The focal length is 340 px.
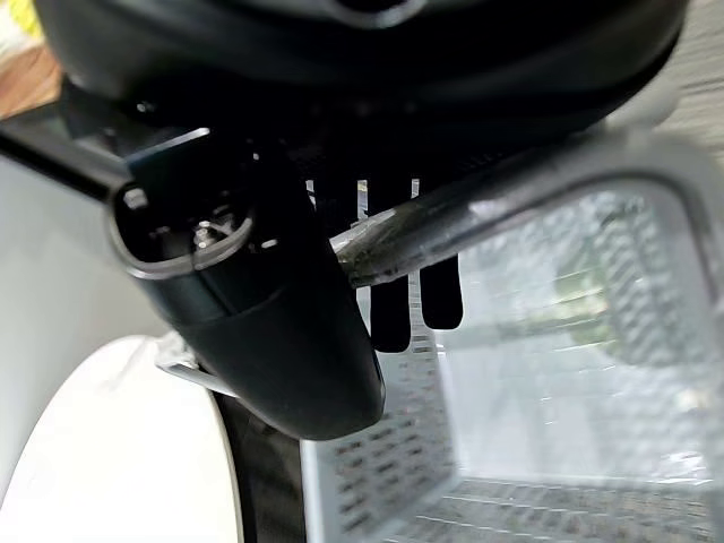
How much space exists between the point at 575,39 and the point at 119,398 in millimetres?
813

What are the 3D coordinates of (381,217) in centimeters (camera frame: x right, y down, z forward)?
(0.6, -1.8, 9.7)

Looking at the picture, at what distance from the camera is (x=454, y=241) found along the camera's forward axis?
87 millimetres

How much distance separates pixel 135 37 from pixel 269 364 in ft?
0.177

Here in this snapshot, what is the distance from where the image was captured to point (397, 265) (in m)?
0.093

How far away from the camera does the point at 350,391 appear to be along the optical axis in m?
0.081

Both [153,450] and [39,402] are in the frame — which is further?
[39,402]

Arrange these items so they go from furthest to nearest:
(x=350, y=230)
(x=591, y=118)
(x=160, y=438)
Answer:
1. (x=160, y=438)
2. (x=350, y=230)
3. (x=591, y=118)

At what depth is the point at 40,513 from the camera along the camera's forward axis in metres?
0.677

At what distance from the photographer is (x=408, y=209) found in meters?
0.092

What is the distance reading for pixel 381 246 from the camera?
94 millimetres

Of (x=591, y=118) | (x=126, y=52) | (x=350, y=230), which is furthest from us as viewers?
(x=350, y=230)

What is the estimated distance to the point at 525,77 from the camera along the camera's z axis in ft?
0.170

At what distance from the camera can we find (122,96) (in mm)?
47

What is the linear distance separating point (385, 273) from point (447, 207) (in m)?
0.024

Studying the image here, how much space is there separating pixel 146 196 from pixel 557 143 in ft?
0.271

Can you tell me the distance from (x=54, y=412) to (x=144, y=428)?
377mm

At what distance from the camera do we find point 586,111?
6.3 centimetres

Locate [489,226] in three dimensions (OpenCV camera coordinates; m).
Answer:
(0.031, -0.014, 0.083)

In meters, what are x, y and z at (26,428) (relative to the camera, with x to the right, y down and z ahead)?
(-0.713, 0.311, 0.717)

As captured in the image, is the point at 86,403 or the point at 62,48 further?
the point at 86,403

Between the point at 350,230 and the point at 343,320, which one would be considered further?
the point at 350,230

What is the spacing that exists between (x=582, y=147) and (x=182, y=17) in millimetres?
79
